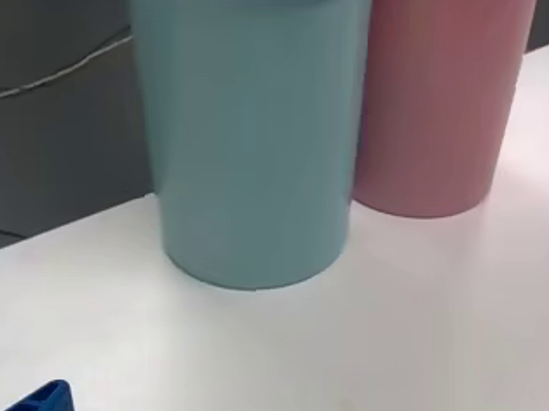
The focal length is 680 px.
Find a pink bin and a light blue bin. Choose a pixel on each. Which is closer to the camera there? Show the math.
Pink bin: pixel (452, 14), depth ≈ 47.1 cm
Light blue bin: pixel (251, 68), depth ≈ 39.2 cm
Compare the depths: 39.2 < 47.1
Closer: light blue bin
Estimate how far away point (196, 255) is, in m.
0.489
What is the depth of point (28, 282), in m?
0.489
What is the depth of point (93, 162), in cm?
216.7
